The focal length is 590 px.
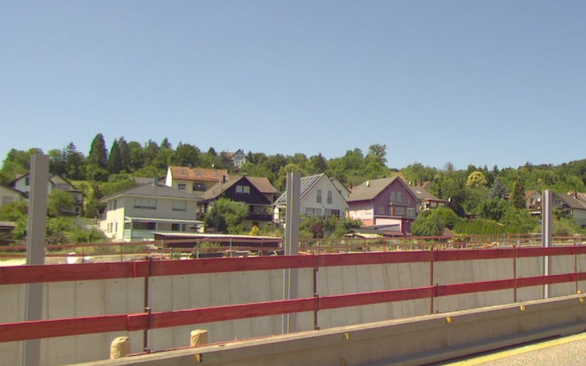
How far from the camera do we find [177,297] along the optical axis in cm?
3419

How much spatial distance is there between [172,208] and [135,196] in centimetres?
499

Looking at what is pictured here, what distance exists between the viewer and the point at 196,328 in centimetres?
3421

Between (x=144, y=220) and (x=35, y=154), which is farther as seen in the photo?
(x=144, y=220)

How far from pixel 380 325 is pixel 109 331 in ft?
61.0

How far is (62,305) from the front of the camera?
3075 cm

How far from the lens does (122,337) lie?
31.9 metres

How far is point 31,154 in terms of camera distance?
9959 mm

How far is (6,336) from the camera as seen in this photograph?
29018mm

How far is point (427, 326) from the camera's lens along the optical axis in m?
42.0

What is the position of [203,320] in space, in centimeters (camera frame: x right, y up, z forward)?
(-506, -766, 3459)

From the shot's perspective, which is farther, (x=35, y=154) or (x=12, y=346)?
(x=12, y=346)

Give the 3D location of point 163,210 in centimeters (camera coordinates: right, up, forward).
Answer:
(-1693, -362, 8086)

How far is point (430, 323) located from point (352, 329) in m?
6.55

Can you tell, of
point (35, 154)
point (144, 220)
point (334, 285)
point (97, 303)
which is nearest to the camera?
point (35, 154)

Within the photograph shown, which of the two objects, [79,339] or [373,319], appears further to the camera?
[373,319]

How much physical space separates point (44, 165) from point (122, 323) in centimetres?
2377

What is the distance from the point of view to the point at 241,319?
118ft

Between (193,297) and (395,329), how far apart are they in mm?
15226

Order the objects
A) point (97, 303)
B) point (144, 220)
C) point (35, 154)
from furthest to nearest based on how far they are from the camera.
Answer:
point (144, 220)
point (97, 303)
point (35, 154)

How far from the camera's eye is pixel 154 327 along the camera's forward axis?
108 ft

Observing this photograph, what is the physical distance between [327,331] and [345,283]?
3613mm

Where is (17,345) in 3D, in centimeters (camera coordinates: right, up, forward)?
(-1298, -749, 2911)
